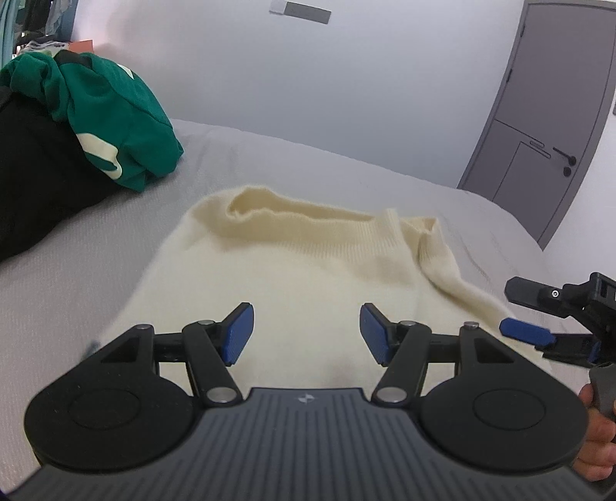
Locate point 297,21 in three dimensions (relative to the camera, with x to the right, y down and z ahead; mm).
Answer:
(-68, -1368, 1309)

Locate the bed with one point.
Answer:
[77, 270]

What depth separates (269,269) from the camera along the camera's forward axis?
0.31 meters

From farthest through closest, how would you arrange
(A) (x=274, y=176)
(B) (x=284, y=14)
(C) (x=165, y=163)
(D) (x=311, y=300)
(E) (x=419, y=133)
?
(E) (x=419, y=133), (B) (x=284, y=14), (A) (x=274, y=176), (C) (x=165, y=163), (D) (x=311, y=300)

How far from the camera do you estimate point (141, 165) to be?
16.34 inches

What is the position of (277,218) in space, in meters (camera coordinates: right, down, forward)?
(-0.035, -0.038, 0.325)

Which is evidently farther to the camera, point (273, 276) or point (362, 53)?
point (362, 53)

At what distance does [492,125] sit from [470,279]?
182.9 centimetres

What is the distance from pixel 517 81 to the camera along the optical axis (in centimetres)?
131.1

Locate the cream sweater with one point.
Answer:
(308,262)

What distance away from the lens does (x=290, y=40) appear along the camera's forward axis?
1.39 meters

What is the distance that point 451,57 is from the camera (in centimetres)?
140.2

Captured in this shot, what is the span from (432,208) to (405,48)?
1.40 metres

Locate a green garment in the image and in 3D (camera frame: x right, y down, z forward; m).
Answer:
(112, 116), at (-0.287, -0.199, 0.314)

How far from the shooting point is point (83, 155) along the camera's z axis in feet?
1.01

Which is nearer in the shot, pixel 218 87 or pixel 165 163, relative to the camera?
pixel 165 163

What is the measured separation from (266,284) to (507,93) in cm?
215.5

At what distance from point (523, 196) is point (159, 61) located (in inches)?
94.87

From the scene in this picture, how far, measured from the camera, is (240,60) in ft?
4.77

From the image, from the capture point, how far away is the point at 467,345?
3.20 inches
